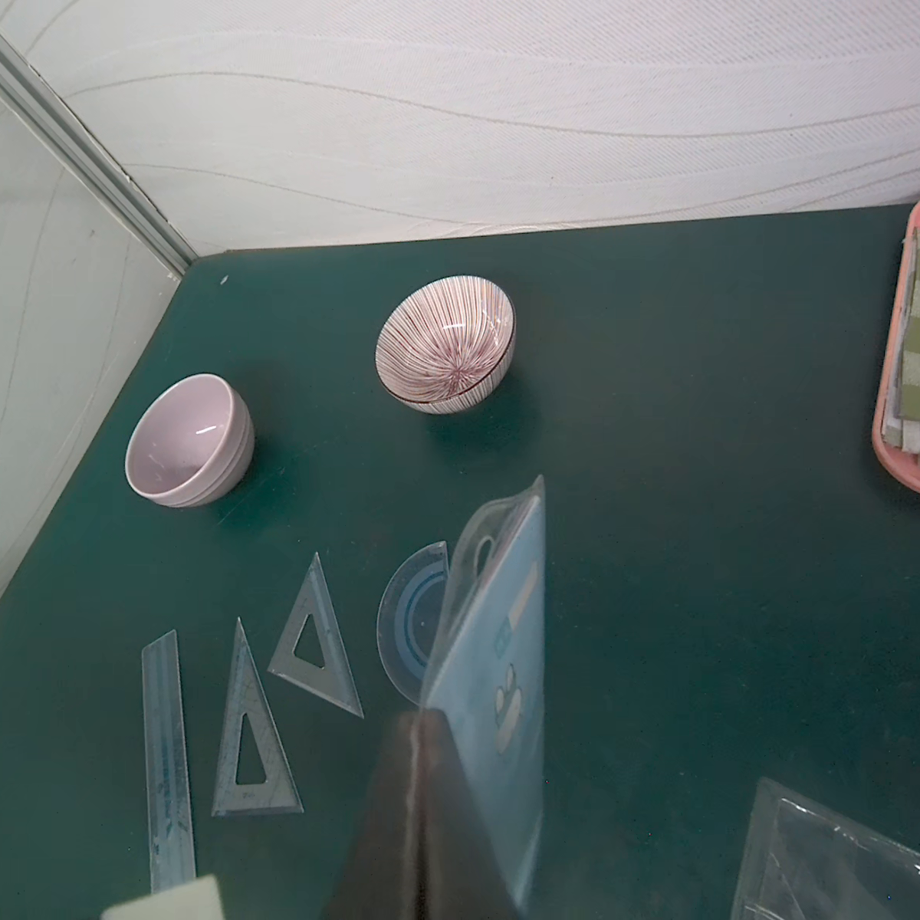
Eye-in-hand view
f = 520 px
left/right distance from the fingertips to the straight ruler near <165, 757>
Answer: 18.6 centimeters left
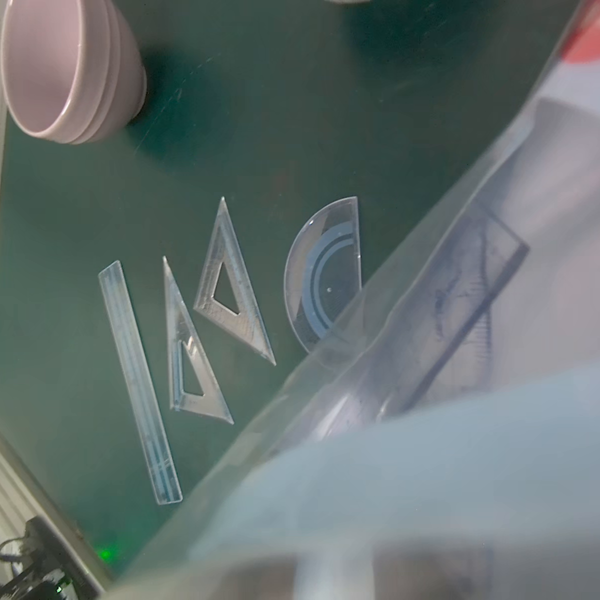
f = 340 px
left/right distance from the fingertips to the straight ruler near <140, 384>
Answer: 17.8 centimeters left
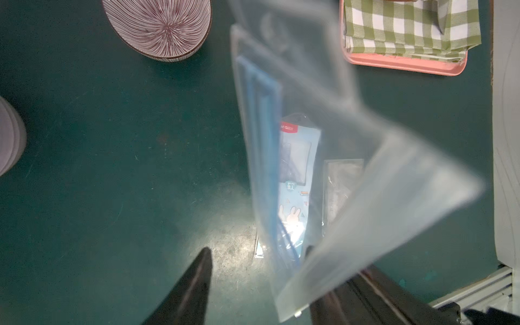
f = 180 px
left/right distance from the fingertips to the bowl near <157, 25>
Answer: 12.4 centimeters left
